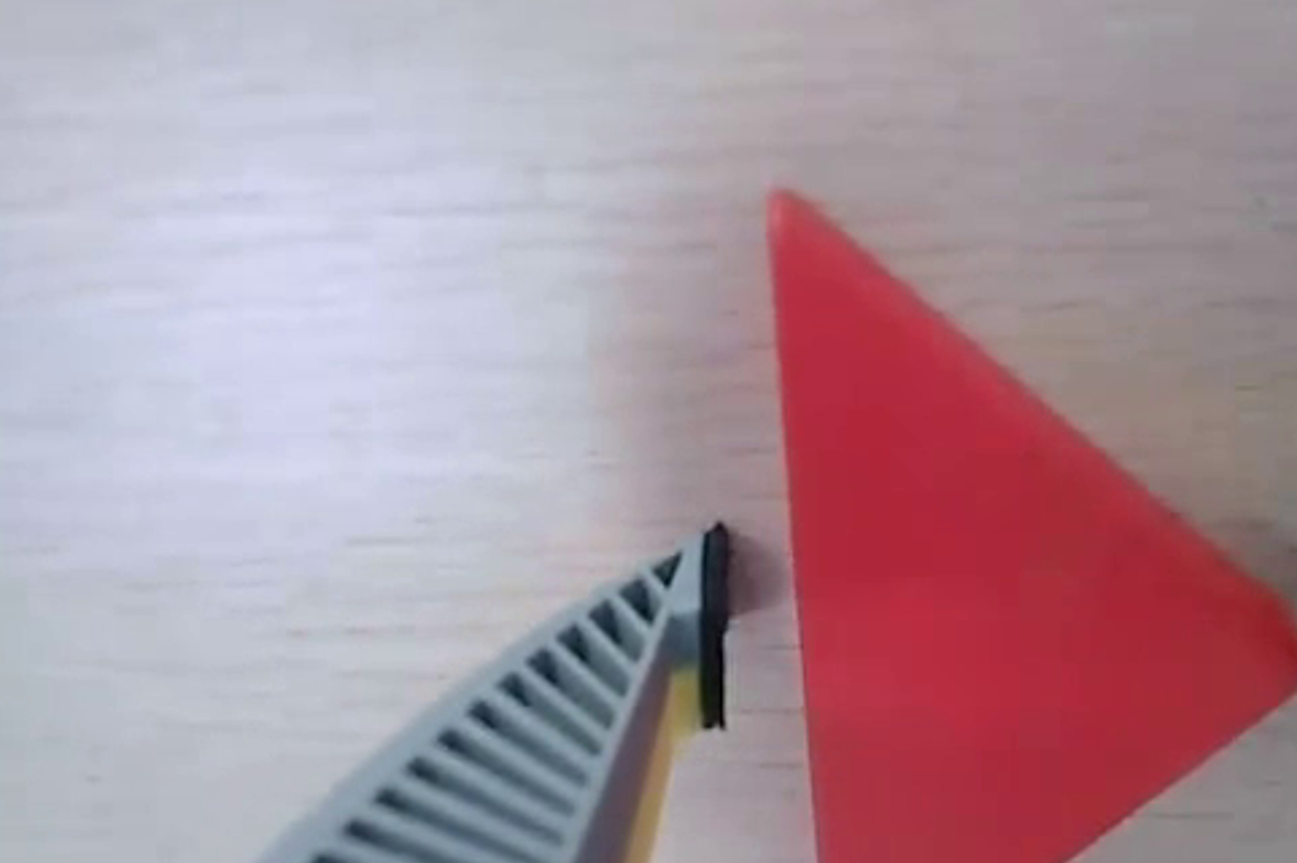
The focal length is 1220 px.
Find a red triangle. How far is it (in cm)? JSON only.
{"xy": [1034, 648], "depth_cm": 12.1}
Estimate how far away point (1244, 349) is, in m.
0.109
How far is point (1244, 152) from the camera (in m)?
0.101
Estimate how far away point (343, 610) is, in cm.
12.4
